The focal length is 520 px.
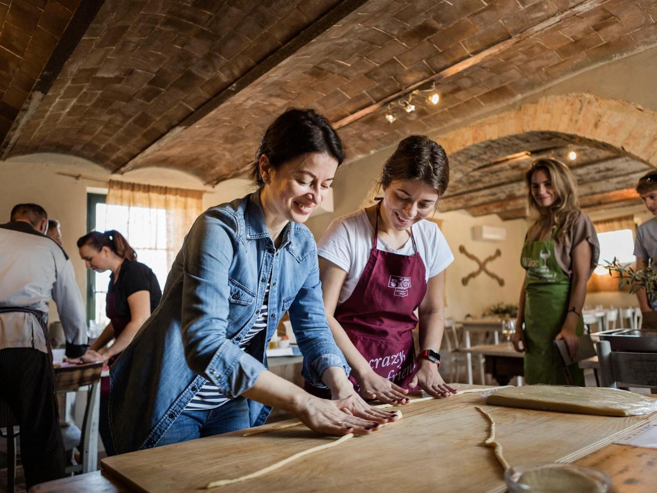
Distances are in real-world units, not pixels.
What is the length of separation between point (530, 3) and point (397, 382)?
2.81 m

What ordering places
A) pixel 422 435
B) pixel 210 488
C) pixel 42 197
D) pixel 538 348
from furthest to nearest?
pixel 42 197, pixel 538 348, pixel 422 435, pixel 210 488

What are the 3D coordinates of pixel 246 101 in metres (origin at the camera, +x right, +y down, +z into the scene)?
(-0.75, -1.33, 4.79)

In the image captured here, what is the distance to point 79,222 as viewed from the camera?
618 centimetres

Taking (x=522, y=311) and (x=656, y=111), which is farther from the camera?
(x=656, y=111)

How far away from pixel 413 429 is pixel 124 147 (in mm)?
5467

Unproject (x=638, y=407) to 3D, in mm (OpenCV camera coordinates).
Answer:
(673, 350, 1143)

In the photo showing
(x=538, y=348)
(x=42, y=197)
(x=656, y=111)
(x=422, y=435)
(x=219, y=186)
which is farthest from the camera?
(x=219, y=186)

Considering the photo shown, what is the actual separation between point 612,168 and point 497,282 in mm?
3622

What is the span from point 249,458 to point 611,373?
1453 millimetres

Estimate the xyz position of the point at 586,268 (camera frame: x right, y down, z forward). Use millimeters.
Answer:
(1239, 107, 2527)

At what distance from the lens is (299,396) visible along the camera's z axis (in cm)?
107

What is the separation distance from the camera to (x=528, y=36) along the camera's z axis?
3.65 m

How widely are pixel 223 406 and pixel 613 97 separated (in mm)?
3895

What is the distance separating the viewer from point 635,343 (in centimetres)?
184

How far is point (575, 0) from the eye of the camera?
3342 millimetres

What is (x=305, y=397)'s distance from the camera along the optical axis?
1075 millimetres

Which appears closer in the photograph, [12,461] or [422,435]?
[422,435]

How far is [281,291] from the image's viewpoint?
140cm

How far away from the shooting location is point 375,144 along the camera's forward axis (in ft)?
19.6

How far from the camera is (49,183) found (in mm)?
6054

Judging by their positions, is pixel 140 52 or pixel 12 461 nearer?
pixel 12 461

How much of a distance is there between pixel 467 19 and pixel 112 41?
8.00ft
